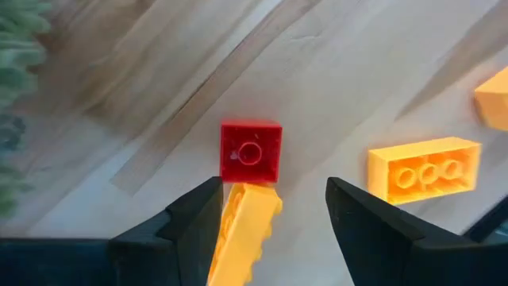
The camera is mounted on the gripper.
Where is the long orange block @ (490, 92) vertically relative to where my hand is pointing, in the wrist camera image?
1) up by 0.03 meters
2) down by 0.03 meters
1
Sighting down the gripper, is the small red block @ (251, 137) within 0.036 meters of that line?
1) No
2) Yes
2
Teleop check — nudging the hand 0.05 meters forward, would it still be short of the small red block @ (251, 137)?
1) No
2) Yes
1
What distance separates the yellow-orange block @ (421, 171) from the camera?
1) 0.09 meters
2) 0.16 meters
2
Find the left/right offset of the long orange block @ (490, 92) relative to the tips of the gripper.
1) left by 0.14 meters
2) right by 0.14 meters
2
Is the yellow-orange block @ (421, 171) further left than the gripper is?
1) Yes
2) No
2
